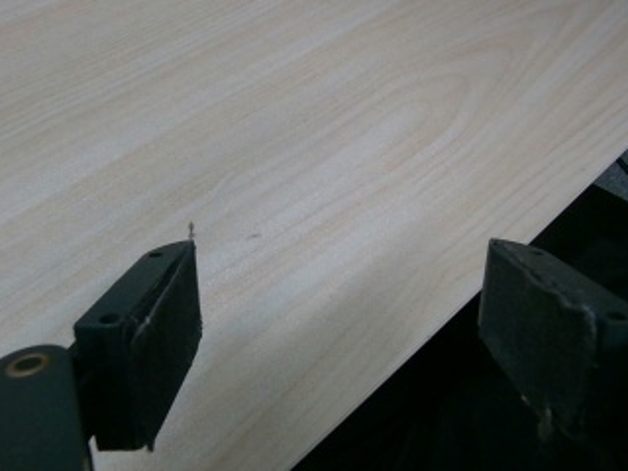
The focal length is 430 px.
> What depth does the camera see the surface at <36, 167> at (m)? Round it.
0.14
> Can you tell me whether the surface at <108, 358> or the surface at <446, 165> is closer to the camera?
surface at <108, 358>
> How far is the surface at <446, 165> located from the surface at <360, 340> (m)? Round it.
0.07
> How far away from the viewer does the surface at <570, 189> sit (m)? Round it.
0.15
